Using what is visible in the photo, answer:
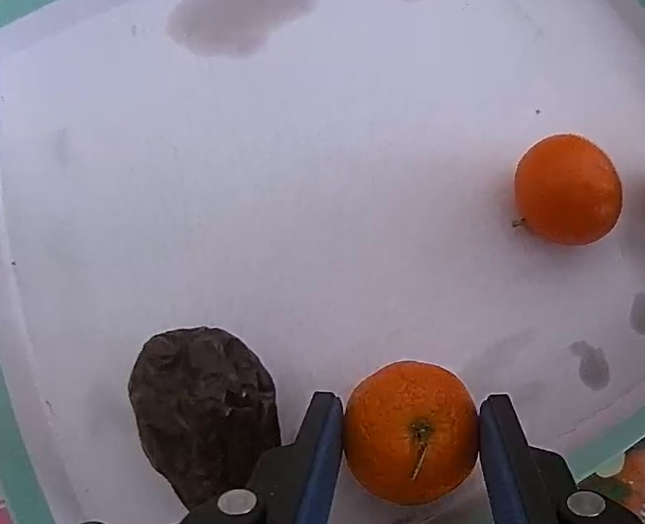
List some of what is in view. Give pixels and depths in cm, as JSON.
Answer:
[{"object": "white tray", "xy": [313, 121], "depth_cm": 16.6}]

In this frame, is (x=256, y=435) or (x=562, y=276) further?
(x=562, y=276)

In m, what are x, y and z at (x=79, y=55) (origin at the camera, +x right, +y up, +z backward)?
(-0.099, 0.080, -0.173)

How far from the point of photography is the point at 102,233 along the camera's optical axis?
0.498ft

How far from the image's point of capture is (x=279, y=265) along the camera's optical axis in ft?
0.492

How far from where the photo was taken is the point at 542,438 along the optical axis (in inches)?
5.35

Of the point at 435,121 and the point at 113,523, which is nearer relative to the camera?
the point at 113,523

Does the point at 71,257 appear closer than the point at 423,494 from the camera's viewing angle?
No

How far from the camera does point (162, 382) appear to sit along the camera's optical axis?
11.0 cm

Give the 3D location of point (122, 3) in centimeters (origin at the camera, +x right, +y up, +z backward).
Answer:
(-8.7, 10.6, -18.0)

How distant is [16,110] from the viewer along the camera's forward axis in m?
0.166

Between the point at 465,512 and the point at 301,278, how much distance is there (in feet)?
0.269

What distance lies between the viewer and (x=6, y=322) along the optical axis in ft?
0.445

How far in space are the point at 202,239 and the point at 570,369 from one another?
121mm

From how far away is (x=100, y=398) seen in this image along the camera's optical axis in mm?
136

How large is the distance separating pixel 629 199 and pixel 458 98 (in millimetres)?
74

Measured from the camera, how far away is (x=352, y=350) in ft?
0.468

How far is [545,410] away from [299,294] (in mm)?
82
